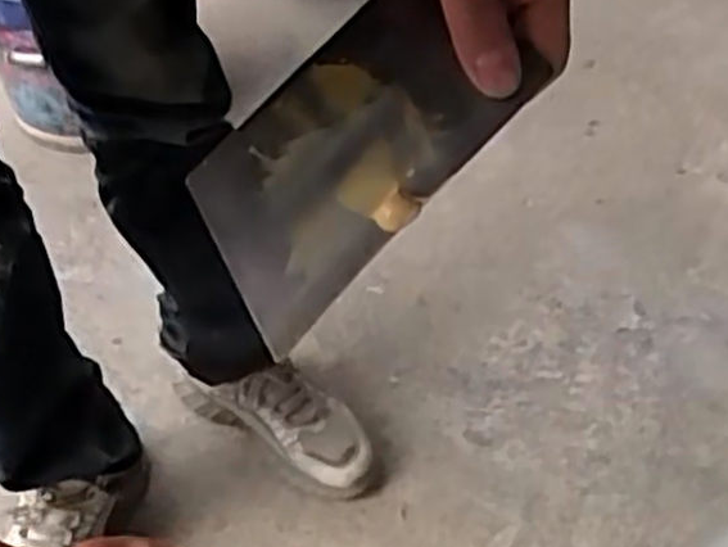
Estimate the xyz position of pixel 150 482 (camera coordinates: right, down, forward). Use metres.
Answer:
(-0.226, 0.221, 1.016)

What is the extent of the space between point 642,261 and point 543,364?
0.22 m

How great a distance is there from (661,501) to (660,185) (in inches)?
19.30

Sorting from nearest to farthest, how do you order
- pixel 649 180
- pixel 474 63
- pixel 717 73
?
pixel 474 63 < pixel 649 180 < pixel 717 73

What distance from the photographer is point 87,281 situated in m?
1.19

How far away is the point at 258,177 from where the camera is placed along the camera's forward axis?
1.110 ft

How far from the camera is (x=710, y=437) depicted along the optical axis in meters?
1.03

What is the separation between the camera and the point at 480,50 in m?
0.33

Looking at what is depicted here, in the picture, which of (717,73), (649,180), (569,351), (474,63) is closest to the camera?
(474,63)

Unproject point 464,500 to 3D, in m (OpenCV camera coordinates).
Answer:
(0.103, 0.232, 0.979)

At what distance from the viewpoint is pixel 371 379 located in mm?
1085

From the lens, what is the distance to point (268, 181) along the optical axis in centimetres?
33.7

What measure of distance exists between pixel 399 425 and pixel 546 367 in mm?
187

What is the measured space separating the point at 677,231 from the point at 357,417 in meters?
0.51

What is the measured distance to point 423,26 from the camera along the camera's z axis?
357mm

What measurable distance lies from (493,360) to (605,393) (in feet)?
0.43

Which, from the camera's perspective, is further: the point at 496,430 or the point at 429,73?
the point at 496,430

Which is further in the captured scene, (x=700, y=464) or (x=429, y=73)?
(x=700, y=464)

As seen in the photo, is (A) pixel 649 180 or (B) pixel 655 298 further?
(A) pixel 649 180

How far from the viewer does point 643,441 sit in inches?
40.14

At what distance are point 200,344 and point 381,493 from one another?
0.799ft

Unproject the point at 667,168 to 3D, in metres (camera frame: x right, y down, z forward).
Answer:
(0.427, -0.147, 1.319)

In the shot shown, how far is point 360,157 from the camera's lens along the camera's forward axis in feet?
1.10
